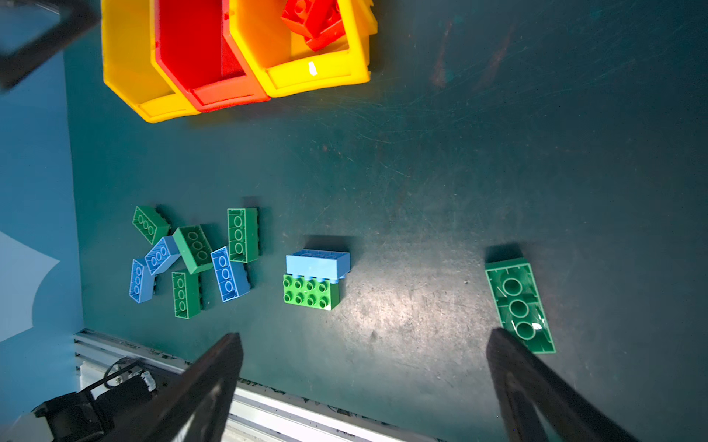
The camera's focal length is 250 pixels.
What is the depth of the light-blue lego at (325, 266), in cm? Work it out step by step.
Physical size ≈ 6.9 cm
Endpoints: (286, 264), (350, 268)
Size in pixels = √((350 − 286)² + (268 − 264)²) = 64 px
Distance from the camera = focal length × physical size / size in pixels = 250 × 6.9 / 64 = 27.0 cm
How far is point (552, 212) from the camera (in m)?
0.198
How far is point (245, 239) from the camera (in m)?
0.318
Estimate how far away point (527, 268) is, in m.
0.188
